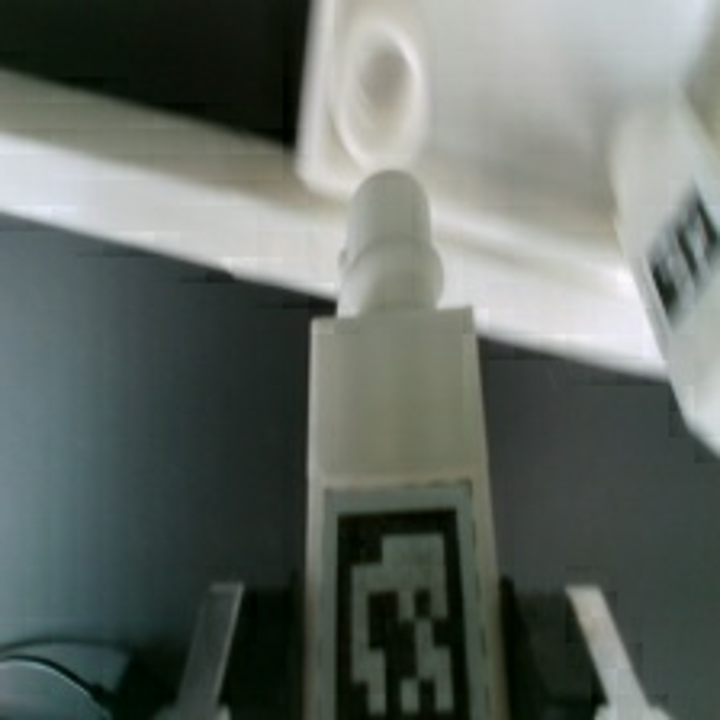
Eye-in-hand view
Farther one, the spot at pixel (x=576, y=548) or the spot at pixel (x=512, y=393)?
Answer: spot at pixel (x=576, y=548)
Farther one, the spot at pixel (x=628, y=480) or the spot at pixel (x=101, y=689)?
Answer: spot at pixel (x=101, y=689)
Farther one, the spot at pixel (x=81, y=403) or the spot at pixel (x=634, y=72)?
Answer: spot at pixel (x=81, y=403)
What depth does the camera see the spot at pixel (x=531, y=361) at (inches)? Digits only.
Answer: 10
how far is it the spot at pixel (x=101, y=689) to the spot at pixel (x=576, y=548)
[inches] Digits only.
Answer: 13
